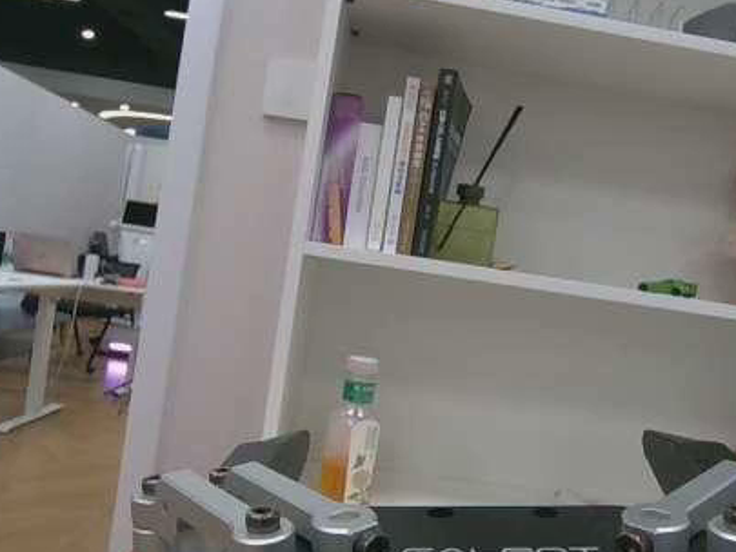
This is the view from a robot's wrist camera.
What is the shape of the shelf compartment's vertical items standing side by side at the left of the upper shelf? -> They are thin, upright and rectangular.
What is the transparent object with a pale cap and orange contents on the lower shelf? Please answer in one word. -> Bottle
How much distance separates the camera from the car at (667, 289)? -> 953mm
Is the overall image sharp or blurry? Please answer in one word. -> Blurry
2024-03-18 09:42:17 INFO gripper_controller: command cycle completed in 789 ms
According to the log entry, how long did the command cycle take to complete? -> The command cycle took 789 ms to complete.
